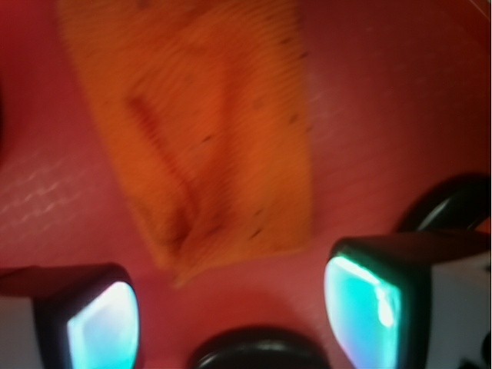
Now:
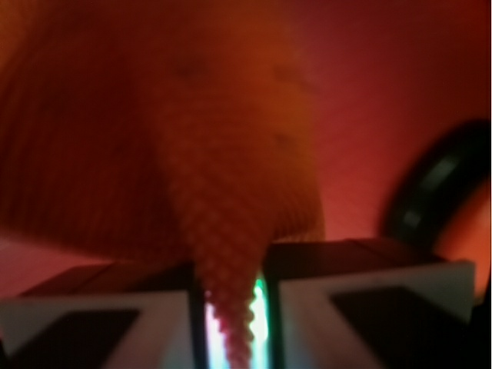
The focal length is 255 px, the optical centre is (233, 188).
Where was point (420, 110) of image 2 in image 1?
[425, 161]
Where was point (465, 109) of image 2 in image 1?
[467, 167]
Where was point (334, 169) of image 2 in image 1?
[347, 200]
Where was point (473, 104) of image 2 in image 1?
[475, 163]
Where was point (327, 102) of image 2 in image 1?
[346, 141]
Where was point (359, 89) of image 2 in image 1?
[373, 135]
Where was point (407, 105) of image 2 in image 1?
[414, 155]
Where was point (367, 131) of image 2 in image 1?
[378, 172]
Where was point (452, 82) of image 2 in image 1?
[455, 141]
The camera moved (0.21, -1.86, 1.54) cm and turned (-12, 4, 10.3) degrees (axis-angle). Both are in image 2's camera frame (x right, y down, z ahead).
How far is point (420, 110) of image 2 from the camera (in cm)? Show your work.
Same point in image 1: (425, 161)
Lens distortion: too large to triangulate
Depth by eye ≈ 8.7 cm
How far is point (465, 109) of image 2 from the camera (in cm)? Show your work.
Same point in image 1: (467, 167)
Lens distortion: too large to triangulate
Depth by eye ≈ 8.9 cm
